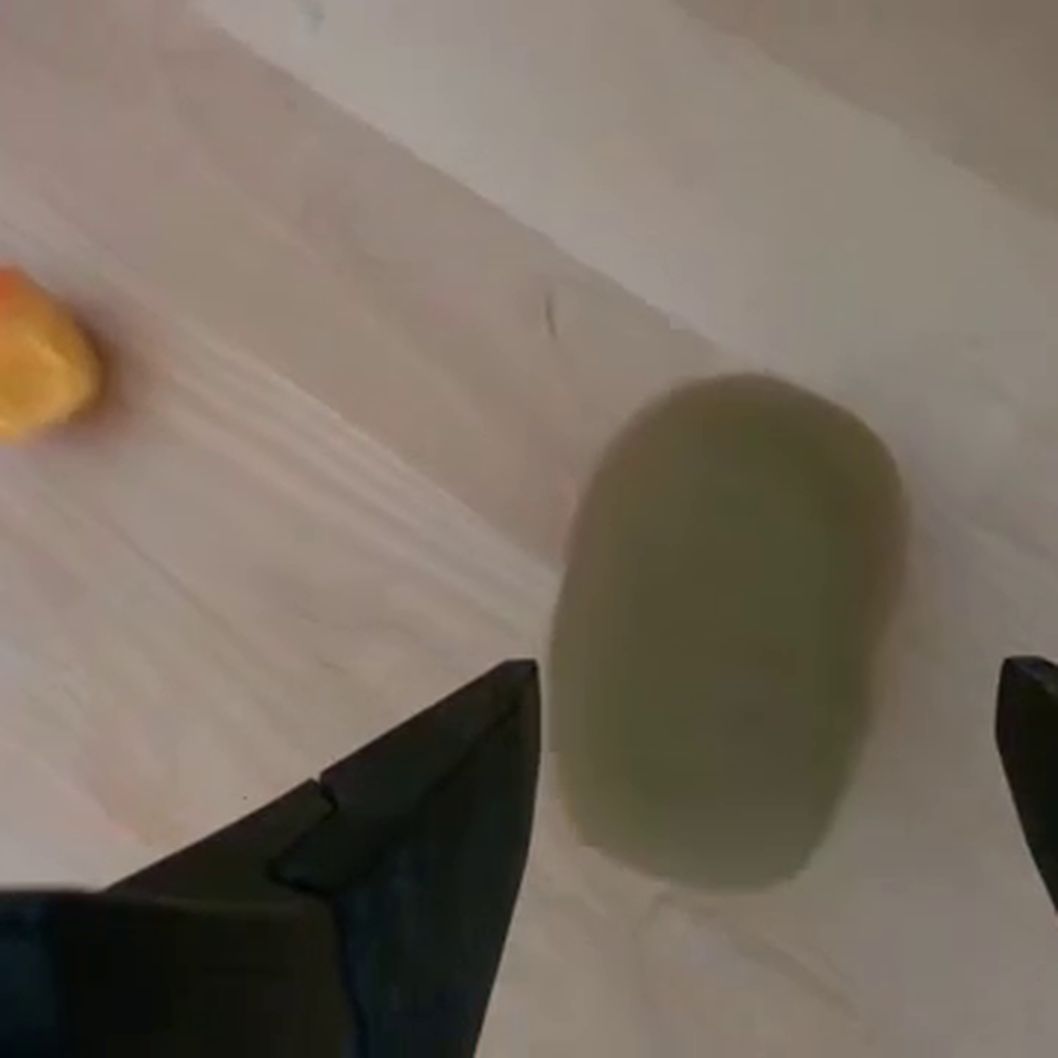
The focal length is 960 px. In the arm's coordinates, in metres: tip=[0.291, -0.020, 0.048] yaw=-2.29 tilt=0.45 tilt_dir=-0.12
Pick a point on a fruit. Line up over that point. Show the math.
Fruit: at (1, 357)
Spot straight below the gripper: (819, 651)
Gap right in the image ≈ -0.141 m
Gap up in the image ≈ 0.050 m
Image right, in the arm's axes = (cos(yaw), sin(yaw)) = (cos(-2.29), sin(-2.29)) = (-0.659, -0.752)
Image up, in the arm's axes = (-sin(yaw), cos(yaw)) = (0.752, -0.659)
Move = gap right × image right + gap up × image up = -0.141 × (-0.659, -0.752) + 0.050 × (0.752, -0.659) = (0.131, 0.073) m
Goal = tip + move = (0.291, -0.020) + (0.131, 0.073) = (0.422, 0.053) m
Length of the move = √(0.131² + 0.073²) = 0.150 m
Lined up already (within 0.02 m)? 0.150 ≥ 0.02, so no
